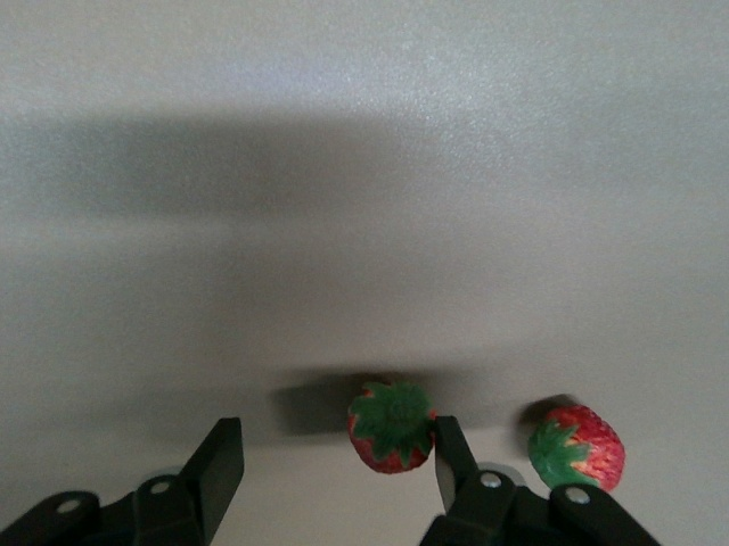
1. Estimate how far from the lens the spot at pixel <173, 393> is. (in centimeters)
16.4 centimeters.
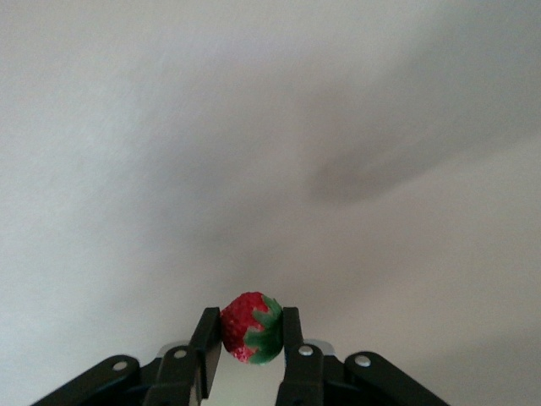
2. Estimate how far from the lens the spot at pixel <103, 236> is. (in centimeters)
27.0 centimeters.
